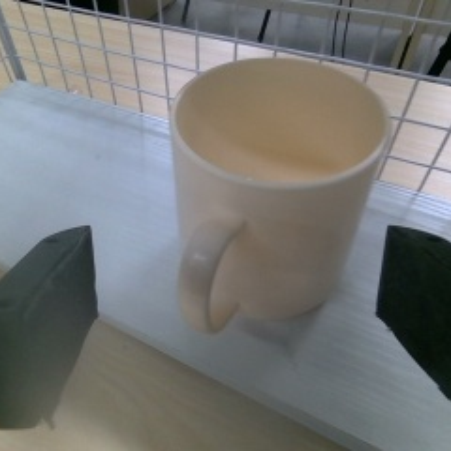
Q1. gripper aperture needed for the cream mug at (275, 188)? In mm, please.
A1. 70 millimetres

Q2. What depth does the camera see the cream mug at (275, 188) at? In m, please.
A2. 0.126 metres

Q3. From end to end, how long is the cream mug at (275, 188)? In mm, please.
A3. 115 millimetres

